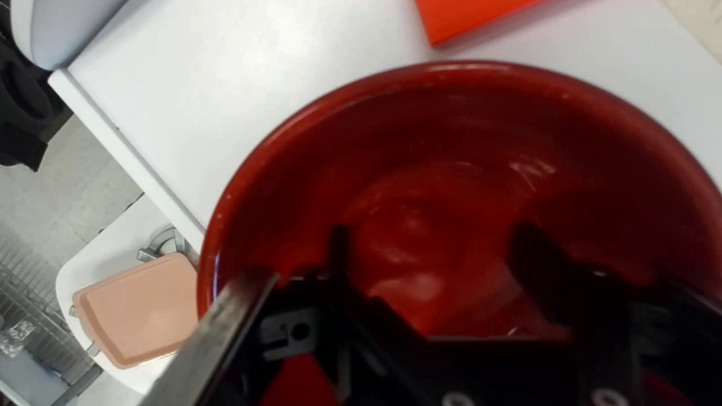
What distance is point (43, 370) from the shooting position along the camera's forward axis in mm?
1139

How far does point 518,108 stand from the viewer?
0.11 meters

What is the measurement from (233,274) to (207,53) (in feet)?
0.31

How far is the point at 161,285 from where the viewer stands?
62.5 cm

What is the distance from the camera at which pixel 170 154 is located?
177 millimetres

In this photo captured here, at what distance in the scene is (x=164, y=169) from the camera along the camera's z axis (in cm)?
17.9

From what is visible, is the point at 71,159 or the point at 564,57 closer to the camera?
the point at 564,57

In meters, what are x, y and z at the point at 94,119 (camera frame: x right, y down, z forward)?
(-0.112, -0.035, 0.175)

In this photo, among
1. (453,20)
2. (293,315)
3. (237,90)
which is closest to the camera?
(293,315)

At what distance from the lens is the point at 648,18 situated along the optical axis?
0.14 metres

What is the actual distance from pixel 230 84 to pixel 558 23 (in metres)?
0.12

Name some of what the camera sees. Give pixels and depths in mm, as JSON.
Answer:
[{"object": "counter", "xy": [237, 68], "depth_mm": 165}, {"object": "bowl", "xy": [480, 109], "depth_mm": 114}]

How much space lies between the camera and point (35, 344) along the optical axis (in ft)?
3.83

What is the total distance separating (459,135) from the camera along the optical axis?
129 millimetres

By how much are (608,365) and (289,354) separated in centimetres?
7.9

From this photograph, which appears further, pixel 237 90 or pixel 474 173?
pixel 237 90

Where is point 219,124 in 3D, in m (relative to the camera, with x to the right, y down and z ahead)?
(-0.058, -0.032, 0.171)

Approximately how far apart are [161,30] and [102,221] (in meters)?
1.19
